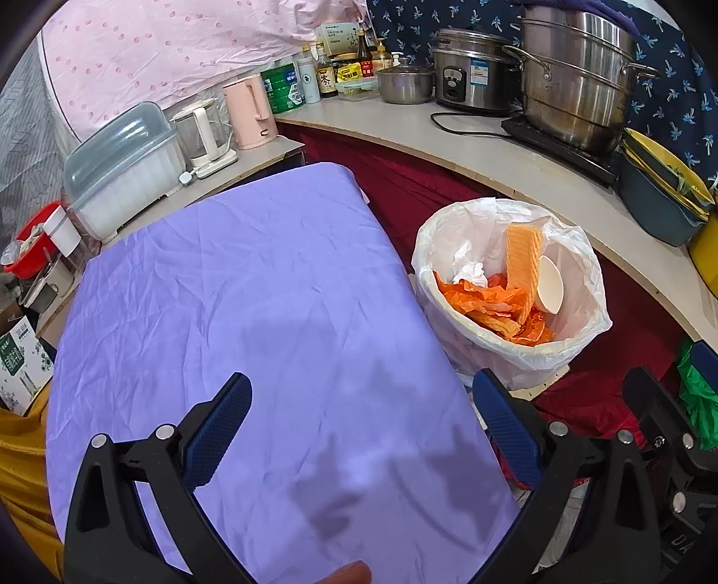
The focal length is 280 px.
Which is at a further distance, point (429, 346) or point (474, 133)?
point (474, 133)

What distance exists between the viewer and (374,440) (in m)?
0.213

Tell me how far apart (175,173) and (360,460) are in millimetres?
828

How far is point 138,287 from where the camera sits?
36.0 centimetres

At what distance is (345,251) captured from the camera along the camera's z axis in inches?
14.13

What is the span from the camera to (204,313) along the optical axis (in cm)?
31.3

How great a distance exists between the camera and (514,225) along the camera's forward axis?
33.4 centimetres

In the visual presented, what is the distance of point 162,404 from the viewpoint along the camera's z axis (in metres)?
0.234

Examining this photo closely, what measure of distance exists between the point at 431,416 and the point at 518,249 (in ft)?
0.830

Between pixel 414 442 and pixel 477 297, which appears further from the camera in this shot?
pixel 477 297

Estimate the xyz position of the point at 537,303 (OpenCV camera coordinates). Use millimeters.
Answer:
(250, 17, 331)

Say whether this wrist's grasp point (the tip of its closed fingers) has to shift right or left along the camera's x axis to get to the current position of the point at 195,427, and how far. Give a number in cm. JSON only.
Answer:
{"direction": "left", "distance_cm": 5.2}

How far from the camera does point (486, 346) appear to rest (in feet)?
0.748

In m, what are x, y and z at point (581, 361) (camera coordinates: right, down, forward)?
(0.528, 0.167, 0.485)

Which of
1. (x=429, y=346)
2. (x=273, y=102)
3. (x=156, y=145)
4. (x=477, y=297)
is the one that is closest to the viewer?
(x=429, y=346)

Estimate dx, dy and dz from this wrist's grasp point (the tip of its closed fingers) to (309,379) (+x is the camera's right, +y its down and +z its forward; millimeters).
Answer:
(-48, 50, 122)

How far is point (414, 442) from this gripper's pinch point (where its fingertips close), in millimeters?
131

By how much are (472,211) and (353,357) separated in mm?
265

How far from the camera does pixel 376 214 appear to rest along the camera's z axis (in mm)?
841

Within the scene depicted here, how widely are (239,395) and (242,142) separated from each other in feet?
2.952

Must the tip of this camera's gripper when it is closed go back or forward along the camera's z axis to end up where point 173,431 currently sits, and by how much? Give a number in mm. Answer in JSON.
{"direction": "back", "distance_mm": 67}

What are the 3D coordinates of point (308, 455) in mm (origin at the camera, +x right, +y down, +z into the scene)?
(-45, 142, 206)

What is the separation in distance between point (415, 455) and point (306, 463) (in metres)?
0.093

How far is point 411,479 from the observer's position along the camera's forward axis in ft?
0.616

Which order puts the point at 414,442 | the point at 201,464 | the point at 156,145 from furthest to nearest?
the point at 156,145 → the point at 414,442 → the point at 201,464

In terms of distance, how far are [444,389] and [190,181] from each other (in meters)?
0.831

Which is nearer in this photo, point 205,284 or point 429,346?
point 429,346
